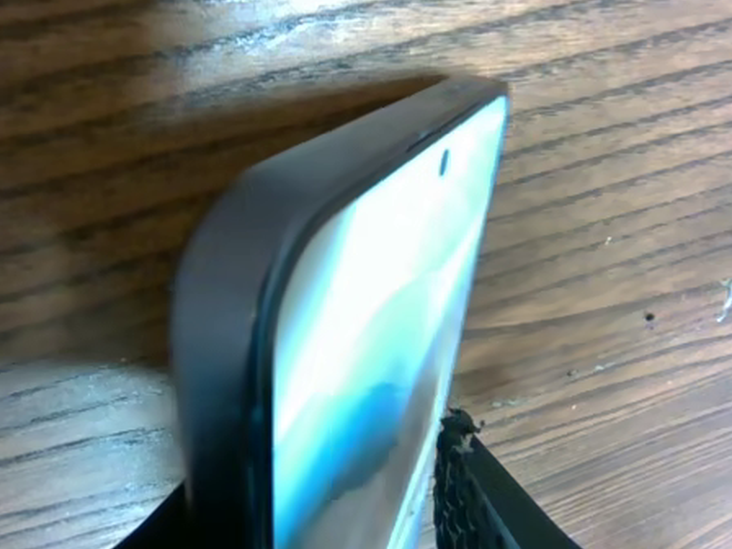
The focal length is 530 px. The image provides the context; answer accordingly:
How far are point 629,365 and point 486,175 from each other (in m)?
0.094

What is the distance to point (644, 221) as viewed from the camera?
13.0cm

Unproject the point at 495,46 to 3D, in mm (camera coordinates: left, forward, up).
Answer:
(-22, 90, 38)

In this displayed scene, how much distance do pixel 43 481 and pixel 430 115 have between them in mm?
94

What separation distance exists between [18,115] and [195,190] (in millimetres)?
25

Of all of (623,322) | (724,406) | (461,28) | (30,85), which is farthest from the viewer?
(724,406)

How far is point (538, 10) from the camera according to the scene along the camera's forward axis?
9.0 centimetres

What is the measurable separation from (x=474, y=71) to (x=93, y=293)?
7.2cm

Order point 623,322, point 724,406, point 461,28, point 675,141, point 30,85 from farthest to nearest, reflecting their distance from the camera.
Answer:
point 724,406 > point 623,322 > point 675,141 > point 461,28 > point 30,85

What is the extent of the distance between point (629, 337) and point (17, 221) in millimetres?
149

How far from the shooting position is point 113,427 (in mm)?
94

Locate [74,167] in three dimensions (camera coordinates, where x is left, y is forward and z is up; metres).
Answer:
(0.041, 0.071, 0.015)

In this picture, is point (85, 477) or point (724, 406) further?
point (724, 406)

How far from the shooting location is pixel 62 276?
3.06 inches

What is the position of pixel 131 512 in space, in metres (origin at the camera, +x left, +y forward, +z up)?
(0.048, 0.106, -0.049)

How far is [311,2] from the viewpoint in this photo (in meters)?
0.075

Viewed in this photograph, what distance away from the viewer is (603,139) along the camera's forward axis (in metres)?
0.111

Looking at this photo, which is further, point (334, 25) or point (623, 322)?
point (623, 322)

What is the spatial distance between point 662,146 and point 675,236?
0.094ft

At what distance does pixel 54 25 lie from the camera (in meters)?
0.063

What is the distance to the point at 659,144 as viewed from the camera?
0.391 feet

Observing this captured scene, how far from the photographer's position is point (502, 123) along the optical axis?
96 mm
